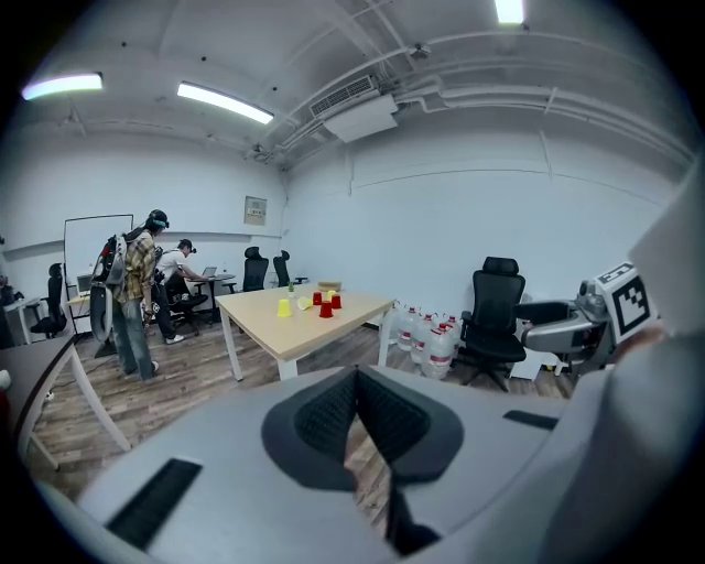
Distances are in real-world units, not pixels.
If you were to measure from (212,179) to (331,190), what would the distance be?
2.142m

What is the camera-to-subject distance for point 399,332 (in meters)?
1.900

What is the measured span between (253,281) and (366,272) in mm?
1720

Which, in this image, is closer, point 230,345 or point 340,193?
point 230,345

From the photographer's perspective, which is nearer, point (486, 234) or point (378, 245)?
point (486, 234)

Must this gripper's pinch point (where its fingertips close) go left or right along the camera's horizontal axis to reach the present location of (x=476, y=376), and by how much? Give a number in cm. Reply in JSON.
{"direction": "right", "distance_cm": 113.9}

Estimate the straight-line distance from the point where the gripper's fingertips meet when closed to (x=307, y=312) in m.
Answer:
0.816

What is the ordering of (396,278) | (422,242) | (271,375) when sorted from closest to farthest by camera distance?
(271,375)
(422,242)
(396,278)

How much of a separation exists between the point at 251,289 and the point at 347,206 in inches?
74.15

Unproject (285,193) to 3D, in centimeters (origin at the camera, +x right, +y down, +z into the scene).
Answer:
(-149.2, -203.2, 330.7)

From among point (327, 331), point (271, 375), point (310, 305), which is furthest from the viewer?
point (271, 375)

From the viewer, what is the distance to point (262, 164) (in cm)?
274.4

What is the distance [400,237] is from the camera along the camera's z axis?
2.030 m

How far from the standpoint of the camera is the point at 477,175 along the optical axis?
1382 mm

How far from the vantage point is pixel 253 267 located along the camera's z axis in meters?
2.357

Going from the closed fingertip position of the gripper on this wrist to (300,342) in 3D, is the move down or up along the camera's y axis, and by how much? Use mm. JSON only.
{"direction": "down", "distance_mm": 156}

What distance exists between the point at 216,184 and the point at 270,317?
10.125 ft

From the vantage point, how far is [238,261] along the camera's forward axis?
2817 millimetres

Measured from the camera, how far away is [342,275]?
8.710ft

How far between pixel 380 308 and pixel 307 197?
9.207 ft

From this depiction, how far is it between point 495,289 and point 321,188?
2.965 metres

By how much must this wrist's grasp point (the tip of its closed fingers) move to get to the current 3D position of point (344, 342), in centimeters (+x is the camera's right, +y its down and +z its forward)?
(-11.5, 69.3, 194.9)

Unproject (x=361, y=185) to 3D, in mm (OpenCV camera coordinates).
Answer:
(138, -1460, 2251)

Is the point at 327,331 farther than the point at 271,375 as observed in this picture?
No

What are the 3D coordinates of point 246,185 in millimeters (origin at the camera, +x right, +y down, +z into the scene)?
(-2045, -1895, 2603)

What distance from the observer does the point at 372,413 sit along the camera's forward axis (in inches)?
3.33

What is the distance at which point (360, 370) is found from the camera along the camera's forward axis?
99mm
